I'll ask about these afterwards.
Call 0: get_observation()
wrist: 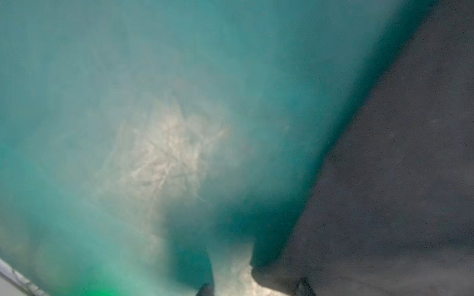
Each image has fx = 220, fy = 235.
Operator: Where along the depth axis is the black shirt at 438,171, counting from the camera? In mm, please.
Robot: 73
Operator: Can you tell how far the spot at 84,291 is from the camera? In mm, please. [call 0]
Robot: 108
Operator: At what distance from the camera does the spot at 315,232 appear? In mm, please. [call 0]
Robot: 86
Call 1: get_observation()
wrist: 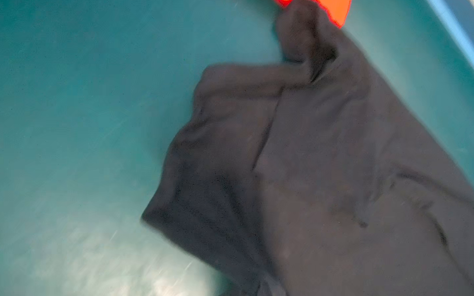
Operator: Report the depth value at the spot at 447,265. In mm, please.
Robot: 313
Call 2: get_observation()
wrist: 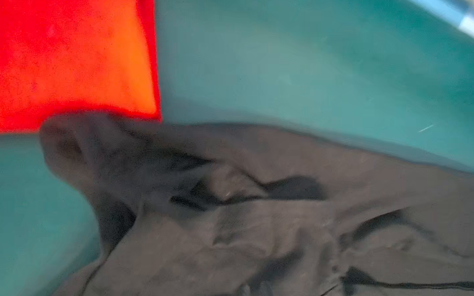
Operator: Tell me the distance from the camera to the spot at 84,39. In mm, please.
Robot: 144
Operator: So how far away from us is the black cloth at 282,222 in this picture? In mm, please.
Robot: 189
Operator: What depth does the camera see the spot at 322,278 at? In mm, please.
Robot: 199
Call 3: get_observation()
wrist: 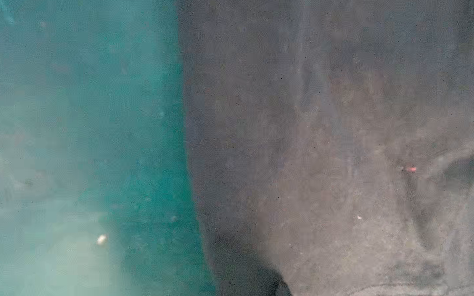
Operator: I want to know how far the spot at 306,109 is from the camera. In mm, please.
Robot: 77
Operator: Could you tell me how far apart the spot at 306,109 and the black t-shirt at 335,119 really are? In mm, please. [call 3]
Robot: 13
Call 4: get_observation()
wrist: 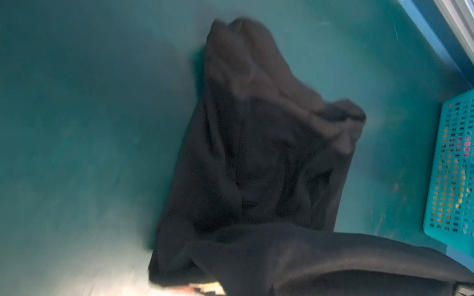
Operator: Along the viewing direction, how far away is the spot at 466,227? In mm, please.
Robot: 352
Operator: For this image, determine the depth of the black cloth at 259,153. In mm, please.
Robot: 241
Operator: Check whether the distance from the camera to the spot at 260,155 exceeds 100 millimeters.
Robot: yes
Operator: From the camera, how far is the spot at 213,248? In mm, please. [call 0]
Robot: 97
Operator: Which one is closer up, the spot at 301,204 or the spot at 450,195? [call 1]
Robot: spot at 301,204
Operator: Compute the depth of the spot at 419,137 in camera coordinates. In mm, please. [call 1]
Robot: 311
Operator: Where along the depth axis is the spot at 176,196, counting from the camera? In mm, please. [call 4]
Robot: 211
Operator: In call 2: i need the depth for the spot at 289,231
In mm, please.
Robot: 191
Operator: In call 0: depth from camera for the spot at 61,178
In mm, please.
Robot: 94
